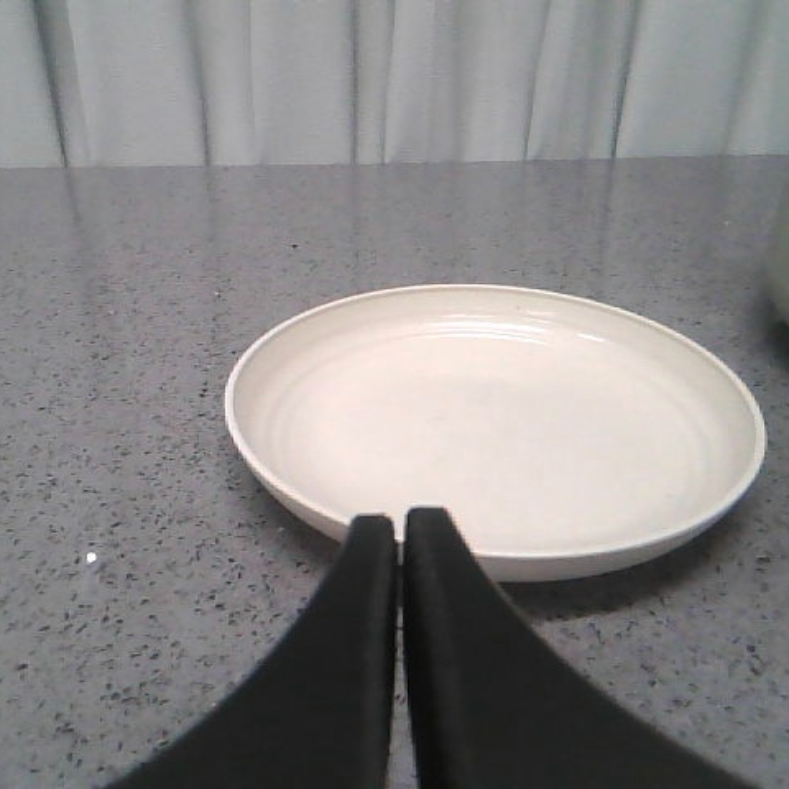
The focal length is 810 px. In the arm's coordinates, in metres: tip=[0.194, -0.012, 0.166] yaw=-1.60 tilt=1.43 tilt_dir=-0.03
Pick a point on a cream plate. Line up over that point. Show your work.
Cream plate: pixel (495, 419)
Where the gripper would land: below the image
Offset right in the image ≈ 0.045 m
Offset up in the image ≈ 0.180 m
Image right, in the arm's axes = (cos(yaw), sin(yaw)) = (cos(-1.60), sin(-1.60)) = (-0.029, -1.000)
Image up, in the arm's axes = (-sin(yaw), cos(yaw)) = (1.000, -0.029)
Move = offset right × image right + offset up × image up = 0.045 × (-0.029, -1.000) + 0.180 × (1.000, -0.029) = (0.179, -0.050) m
New position = tip + move = (0.194, -0.012) + (0.179, -0.050) = (0.373, -0.062) m
Length of the move = √(0.179² + (-0.050)²) = 0.186 m
Lined up before moving (within 0.02 m)? 0.186 ≥ 0.02, so no
